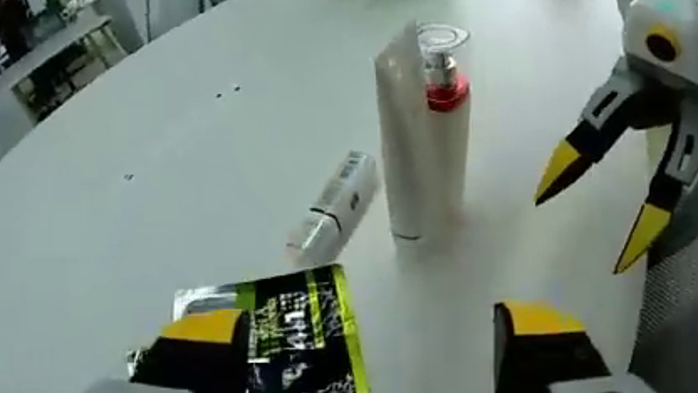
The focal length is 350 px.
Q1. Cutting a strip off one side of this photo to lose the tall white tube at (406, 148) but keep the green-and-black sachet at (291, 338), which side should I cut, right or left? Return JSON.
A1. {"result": "right"}

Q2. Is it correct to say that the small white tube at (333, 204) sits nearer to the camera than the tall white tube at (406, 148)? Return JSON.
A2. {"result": "no"}

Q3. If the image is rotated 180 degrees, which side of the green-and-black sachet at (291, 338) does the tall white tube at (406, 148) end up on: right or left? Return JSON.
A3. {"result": "left"}

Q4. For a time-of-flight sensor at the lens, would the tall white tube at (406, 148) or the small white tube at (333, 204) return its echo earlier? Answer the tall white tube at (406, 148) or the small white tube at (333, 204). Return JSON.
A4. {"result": "the tall white tube"}

